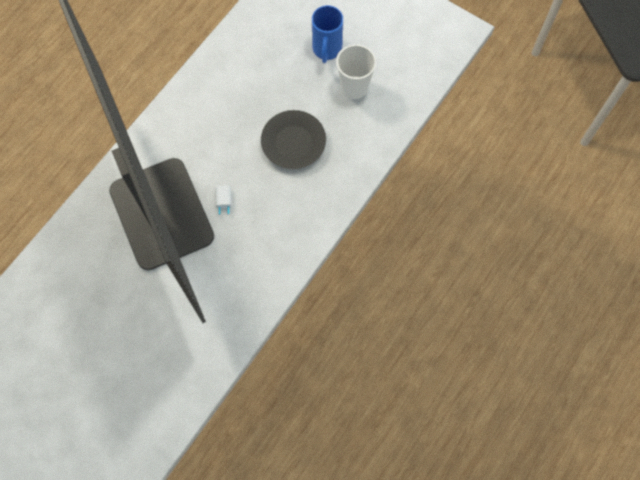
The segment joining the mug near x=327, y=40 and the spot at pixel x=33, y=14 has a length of five feet.
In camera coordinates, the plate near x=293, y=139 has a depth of six feet.
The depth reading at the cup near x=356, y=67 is six feet.
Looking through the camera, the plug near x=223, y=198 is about six feet away.
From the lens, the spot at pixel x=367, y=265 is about nine feet away.
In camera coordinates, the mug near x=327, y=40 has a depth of six feet.
